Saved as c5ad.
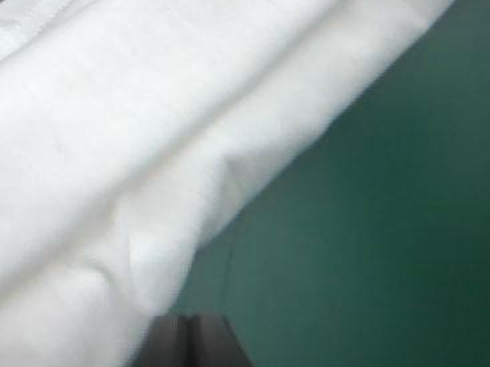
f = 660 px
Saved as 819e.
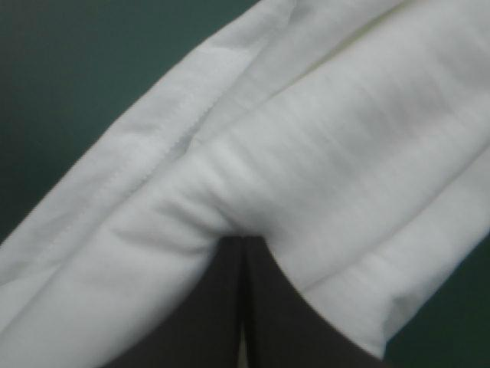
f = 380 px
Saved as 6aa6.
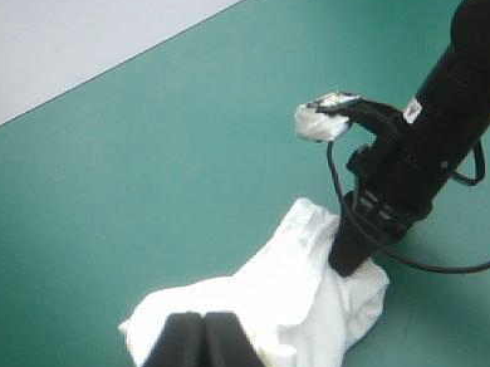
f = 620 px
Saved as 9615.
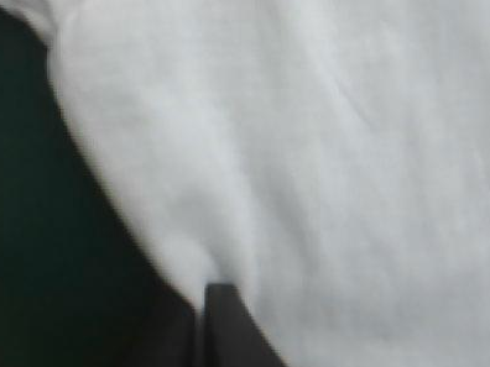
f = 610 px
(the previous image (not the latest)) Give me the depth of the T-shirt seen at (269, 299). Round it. The distance from the camera to the T-shirt seen at (269, 299) is 51 centimeters.
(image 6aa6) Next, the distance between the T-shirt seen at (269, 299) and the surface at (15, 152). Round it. distance from the T-shirt seen at (269, 299) to the surface at (15, 152) is roughly 35 centimeters
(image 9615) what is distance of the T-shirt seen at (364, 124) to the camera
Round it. From the lens, the T-shirt seen at (364, 124) is about 11 centimeters away.
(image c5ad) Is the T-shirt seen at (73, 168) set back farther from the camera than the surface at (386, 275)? No.
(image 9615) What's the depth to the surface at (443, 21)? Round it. Relative to the camera, the surface at (443, 21) sits at a depth of 11 centimeters.
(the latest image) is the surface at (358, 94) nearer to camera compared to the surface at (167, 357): No.
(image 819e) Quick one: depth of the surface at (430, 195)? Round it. Measured from the camera, the surface at (430, 195) is 12 centimeters away.
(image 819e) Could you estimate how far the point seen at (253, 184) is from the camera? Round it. The distance from the camera to the point seen at (253, 184) is 11 centimeters.
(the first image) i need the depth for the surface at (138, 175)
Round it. Along the camera's viewing axis, the surface at (138, 175) is 23 centimeters out.
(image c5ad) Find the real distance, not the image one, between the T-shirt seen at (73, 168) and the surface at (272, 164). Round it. Between the T-shirt seen at (73, 168) and the surface at (272, 164), the distance is 8 centimeters.
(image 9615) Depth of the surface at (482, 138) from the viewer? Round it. The z-distance from the camera to the surface at (482, 138) is 12 centimeters.
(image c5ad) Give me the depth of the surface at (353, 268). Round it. The surface at (353, 268) appears at a camera distance of 26 centimeters.
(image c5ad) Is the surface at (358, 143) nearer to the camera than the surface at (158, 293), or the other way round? For the surface at (158, 293) versus the surface at (358, 143), closer to the camera is the surface at (158, 293).
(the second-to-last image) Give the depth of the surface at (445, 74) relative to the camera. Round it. The camera's distance to the surface at (445, 74) comes out to 43 centimeters.
